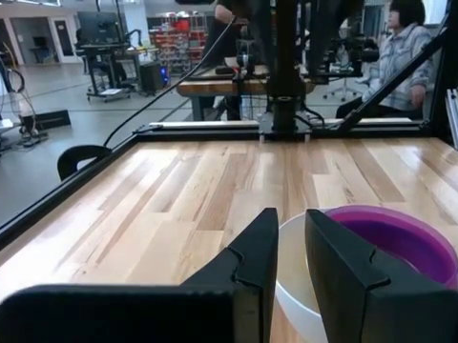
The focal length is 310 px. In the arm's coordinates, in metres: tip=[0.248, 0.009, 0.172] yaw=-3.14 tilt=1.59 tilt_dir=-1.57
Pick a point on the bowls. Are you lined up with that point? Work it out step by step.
Bowls: pixel (405, 250)
Spot straight below the gripper: below the image
Gap right in the image ≈ 0.118 m
Gap up in the image ≈ 0.151 m
Image right, in the arm's axes = (cos(yaw), sin(yaw)) = (cos(-3.14), sin(-3.14)) = (-1.000, -0.002)
Image up, in the arm's axes = (-sin(yaw), cos(yaw)) = (0.002, -1.000)
Move = gap right × image right + gap up × image up = 0.118 × (-1.000, -0.002) + 0.151 × (0.002, -1.000) = (-0.118, -0.151) m
New position = tip + move = (0.248, 0.009) + (-0.118, -0.151) = (0.130, -0.142) m
Distance to move = √((-0.118)² + (-0.151)²) = 0.192 m
Lined up (within 0.02 m)? 0.192 ≥ 0.02, so no
